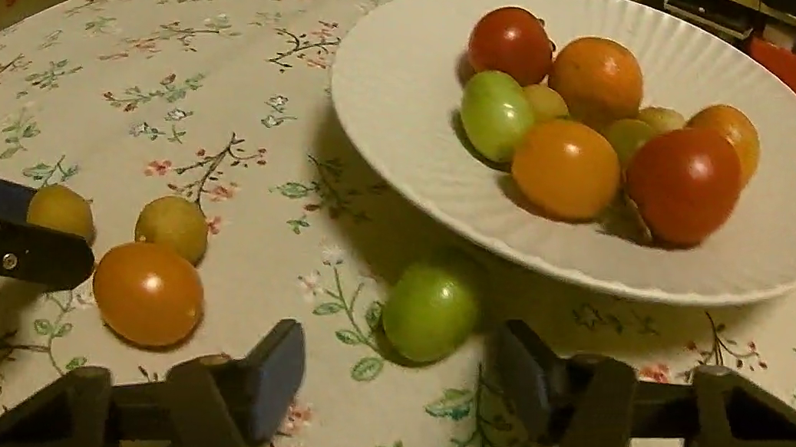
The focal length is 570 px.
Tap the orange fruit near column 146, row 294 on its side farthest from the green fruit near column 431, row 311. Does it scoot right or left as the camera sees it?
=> right
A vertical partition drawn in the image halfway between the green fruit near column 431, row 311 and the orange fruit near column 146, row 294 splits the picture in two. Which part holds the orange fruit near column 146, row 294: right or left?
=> left
